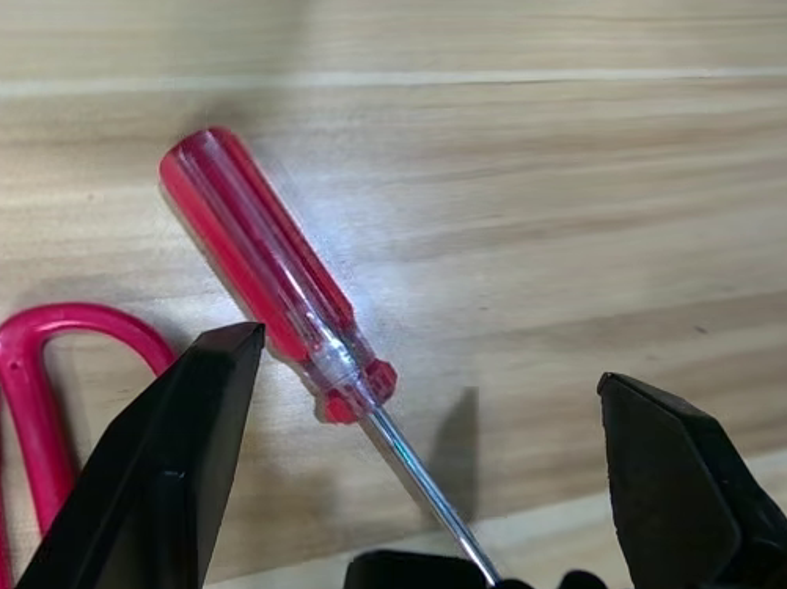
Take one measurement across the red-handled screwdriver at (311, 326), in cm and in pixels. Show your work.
True size ~ 12.7 cm
Edge pixels: (184, 138), (462, 550)
Apparent size = sqrt((462 - 184)**2 + (550 - 138)**2) = 497 px
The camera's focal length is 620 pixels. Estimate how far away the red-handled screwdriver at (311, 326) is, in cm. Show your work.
Distance from the camera = focal length * true size / apparent size = 620 * 12.7 / 497 = 15.8 cm
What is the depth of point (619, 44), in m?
0.19
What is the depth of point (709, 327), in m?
0.19
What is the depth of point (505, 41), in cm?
18.6
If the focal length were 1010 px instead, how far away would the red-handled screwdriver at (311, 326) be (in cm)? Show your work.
Distance from the camera = focal length * true size / apparent size = 1010 * 12.7 / 497 = 25.8 cm
